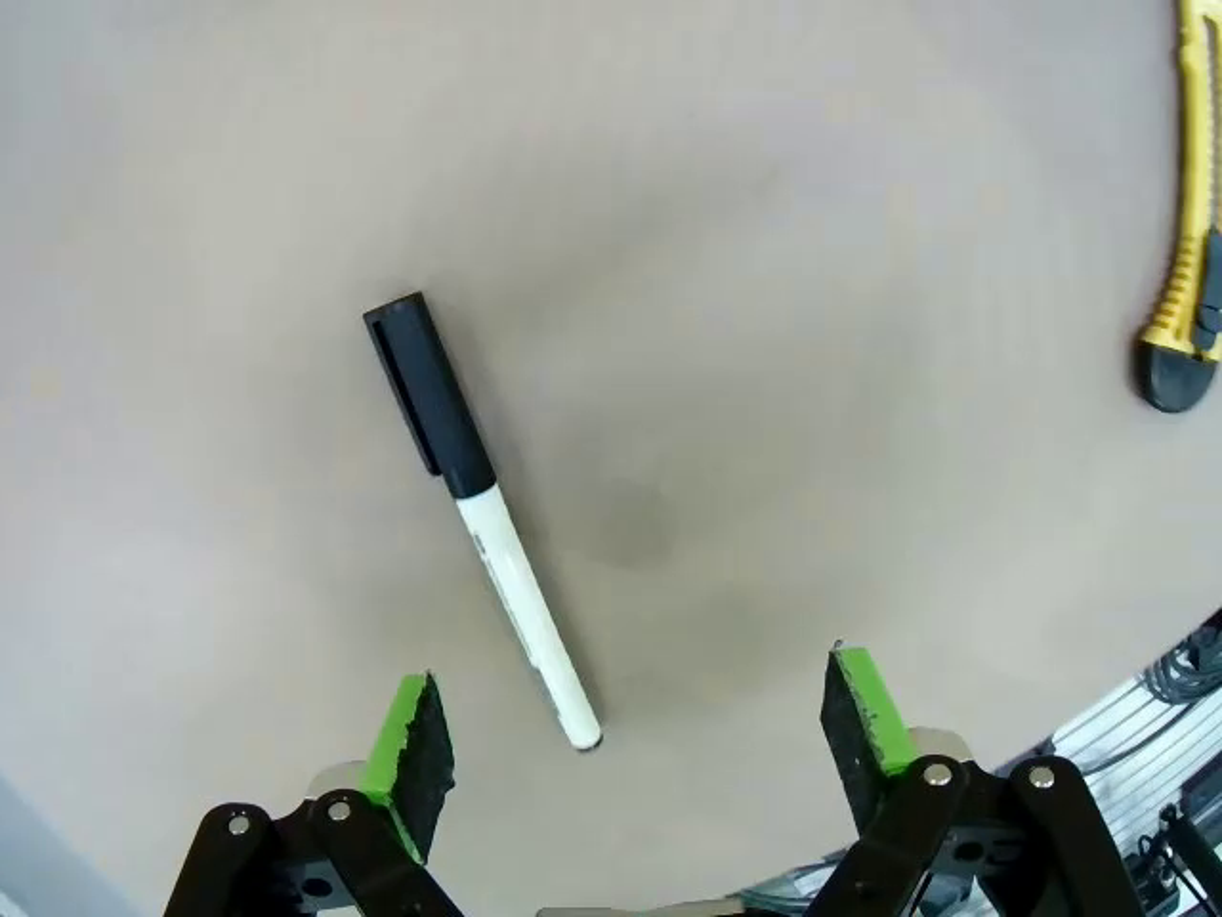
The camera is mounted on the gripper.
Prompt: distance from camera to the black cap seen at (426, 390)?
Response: 0.160 meters.

